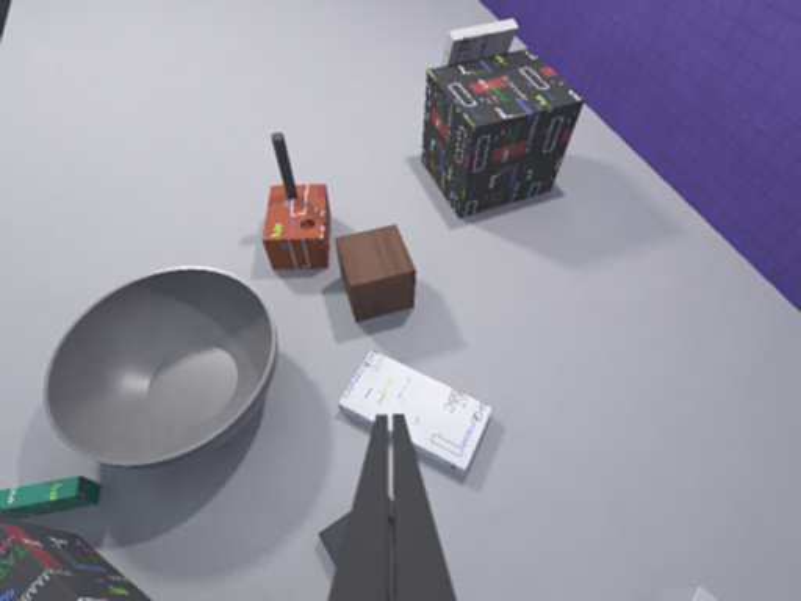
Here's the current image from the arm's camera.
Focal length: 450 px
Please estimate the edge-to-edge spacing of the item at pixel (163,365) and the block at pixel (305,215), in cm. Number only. 5
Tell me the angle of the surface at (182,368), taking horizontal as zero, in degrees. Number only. 0
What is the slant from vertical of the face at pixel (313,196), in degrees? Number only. 90
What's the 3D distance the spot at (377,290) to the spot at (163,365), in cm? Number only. 18
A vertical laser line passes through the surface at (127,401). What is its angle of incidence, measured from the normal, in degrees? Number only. 32
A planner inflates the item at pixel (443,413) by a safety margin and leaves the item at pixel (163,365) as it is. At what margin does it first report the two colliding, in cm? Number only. 5
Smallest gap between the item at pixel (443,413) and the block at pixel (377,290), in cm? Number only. 4
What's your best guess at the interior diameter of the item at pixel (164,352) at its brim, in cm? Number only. 15
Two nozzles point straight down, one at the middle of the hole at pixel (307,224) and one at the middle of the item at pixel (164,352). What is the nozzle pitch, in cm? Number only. 16
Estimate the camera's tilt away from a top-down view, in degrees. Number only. 34
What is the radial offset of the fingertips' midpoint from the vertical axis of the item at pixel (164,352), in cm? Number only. 19
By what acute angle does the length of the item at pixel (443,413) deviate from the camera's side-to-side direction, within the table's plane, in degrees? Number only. 28
